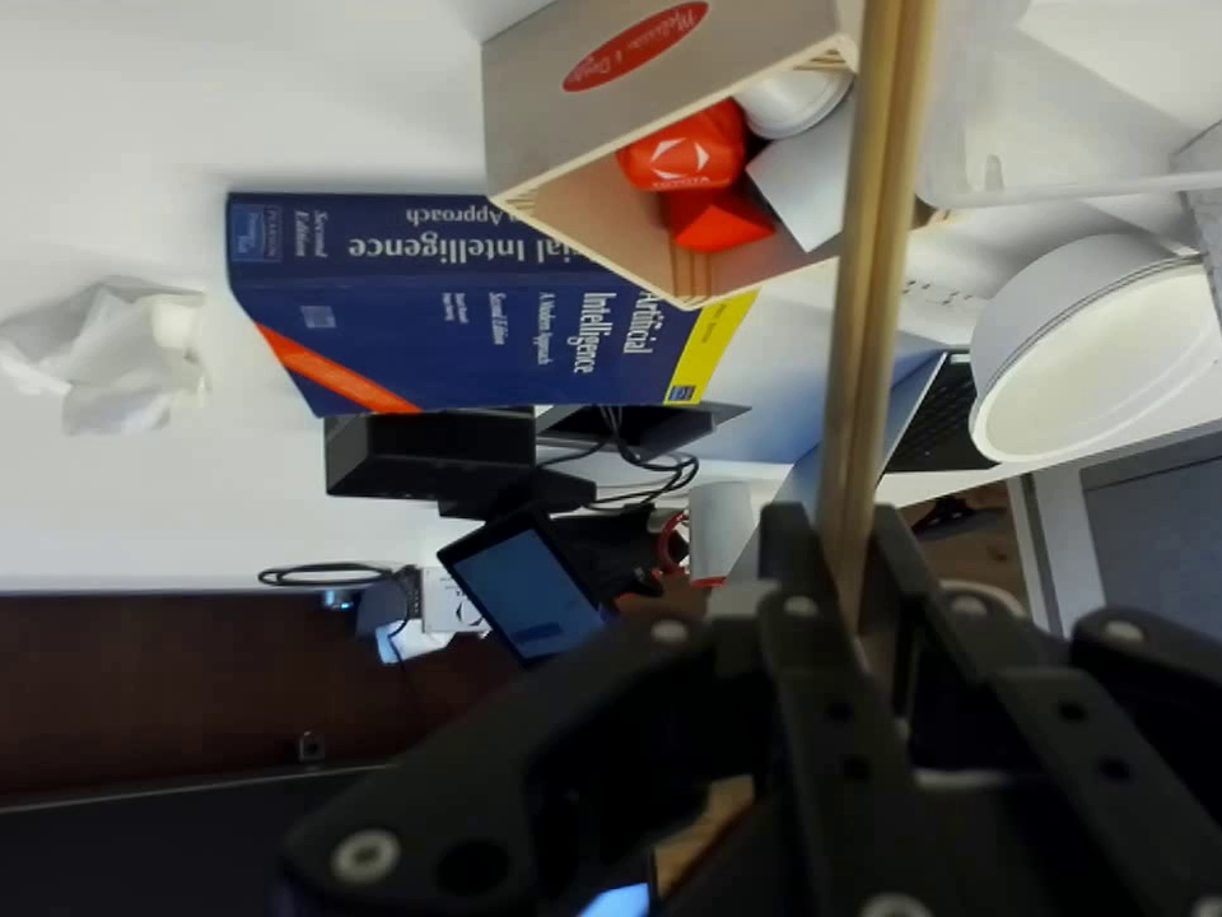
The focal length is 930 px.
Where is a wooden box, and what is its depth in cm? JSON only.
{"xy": [602, 68], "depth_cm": 29.5}
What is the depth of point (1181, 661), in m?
0.114
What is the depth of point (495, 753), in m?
0.097
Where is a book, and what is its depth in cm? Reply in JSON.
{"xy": [427, 310], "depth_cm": 43.6}
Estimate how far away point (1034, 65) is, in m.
0.372
